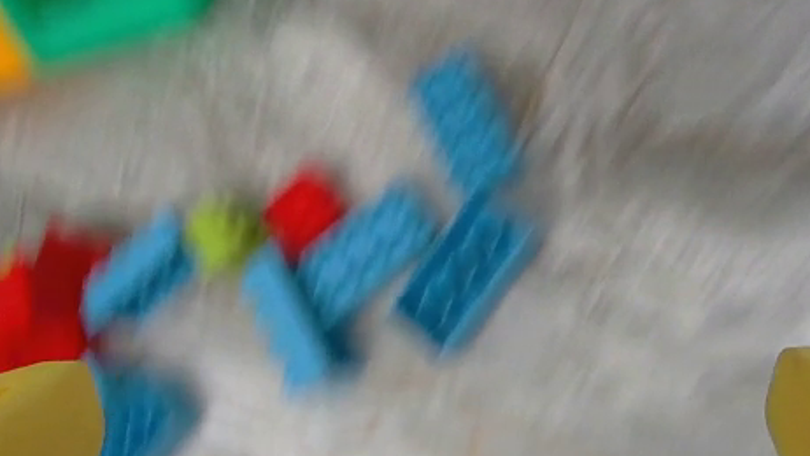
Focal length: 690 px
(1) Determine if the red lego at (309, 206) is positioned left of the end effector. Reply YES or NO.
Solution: YES
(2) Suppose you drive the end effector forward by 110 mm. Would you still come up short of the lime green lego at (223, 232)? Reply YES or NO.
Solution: YES
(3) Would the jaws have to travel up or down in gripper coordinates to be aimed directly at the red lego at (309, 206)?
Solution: down
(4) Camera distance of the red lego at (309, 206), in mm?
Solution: 323 mm
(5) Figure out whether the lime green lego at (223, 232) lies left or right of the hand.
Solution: left
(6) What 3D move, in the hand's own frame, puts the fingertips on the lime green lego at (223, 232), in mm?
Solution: left by 96 mm; down by 110 mm; forward by 202 mm
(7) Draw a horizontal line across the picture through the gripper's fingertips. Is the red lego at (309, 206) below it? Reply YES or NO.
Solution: NO
